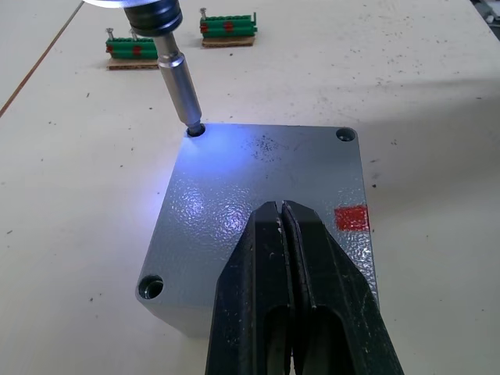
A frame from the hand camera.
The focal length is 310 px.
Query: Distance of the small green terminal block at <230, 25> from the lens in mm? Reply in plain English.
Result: It's roughly 250 millimetres from the lens.
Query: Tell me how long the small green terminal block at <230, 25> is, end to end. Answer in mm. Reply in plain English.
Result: 46 millimetres.
